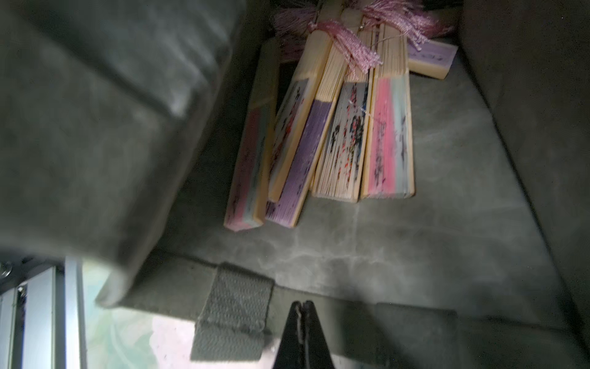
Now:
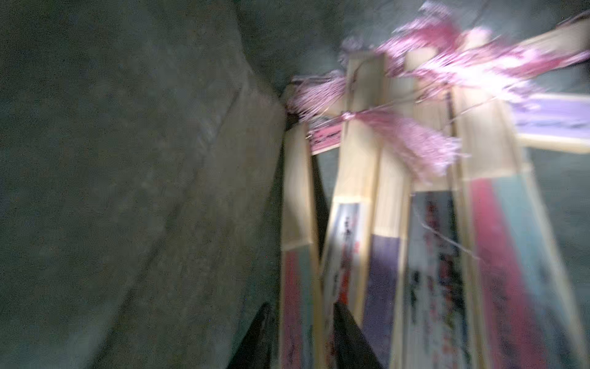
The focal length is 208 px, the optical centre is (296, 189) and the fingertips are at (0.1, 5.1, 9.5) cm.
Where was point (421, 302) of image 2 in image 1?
[337, 141]
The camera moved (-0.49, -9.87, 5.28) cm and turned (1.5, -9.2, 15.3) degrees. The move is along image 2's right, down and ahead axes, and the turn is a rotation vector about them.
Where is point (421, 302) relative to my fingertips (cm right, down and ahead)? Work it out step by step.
In image 1: (337, 141)
Lens distortion: small
Without the rotation = (337, 141) rotated by (-1.5, 9.2, -15.3) degrees = (358, 131)
Parallax in y = 131 − 302 = -171 px
Pixels from centre = 131 − 189 = -58 px
Depth = (focal length × move down − pixels from centre × move ahead) ÷ parallax = (208 × (-9.87) − (-58) × 5.28) ÷ (-171) = (-2052.96 − (-306.24)) ÷ (-171) = -1746.72 ÷ (-171) = 10.2 cm
Right of the camera ≈ 6.2 cm
Down from the camera ≈ 5.2 cm
Offset = (right, down, depth) − fingertips = (6.2, 5.2, 10.2) − (0.1, 5.1, 9.5) = (6.1, 0.1, 0.7) cm
Would closing now pinch that exact spot? no
